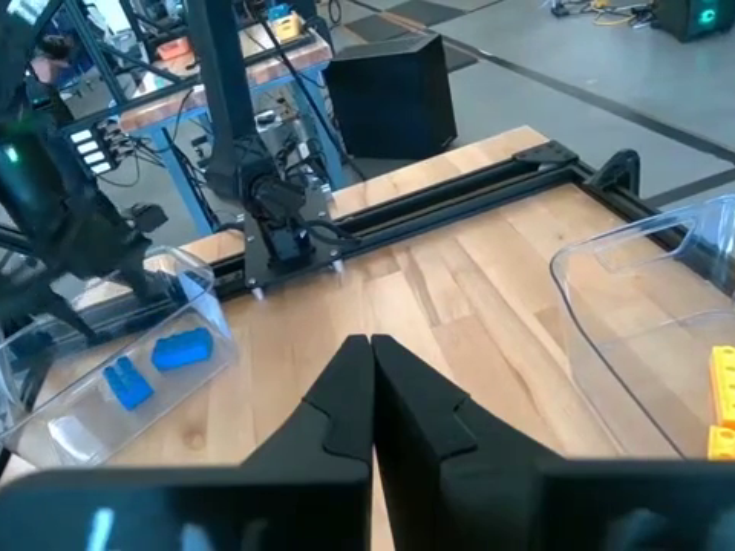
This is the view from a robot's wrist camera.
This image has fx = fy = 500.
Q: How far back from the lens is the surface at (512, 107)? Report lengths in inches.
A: 115.7 in.
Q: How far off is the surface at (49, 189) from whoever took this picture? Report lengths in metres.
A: 0.409 m.
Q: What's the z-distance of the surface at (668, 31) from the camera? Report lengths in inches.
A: 127.4 in.
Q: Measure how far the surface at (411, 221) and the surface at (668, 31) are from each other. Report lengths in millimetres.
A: 3496 mm.
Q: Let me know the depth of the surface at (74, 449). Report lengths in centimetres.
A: 47.7 cm.
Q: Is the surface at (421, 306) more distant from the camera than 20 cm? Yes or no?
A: Yes.
